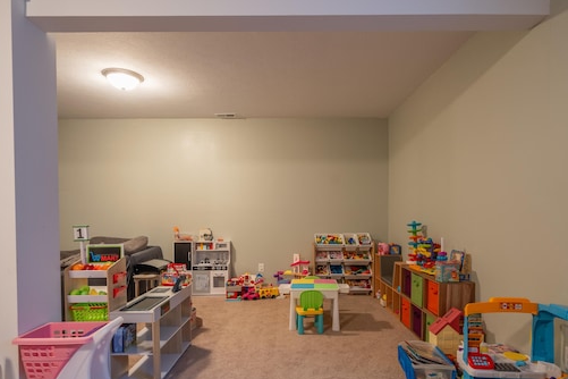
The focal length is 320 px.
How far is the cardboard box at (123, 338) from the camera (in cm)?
223.8
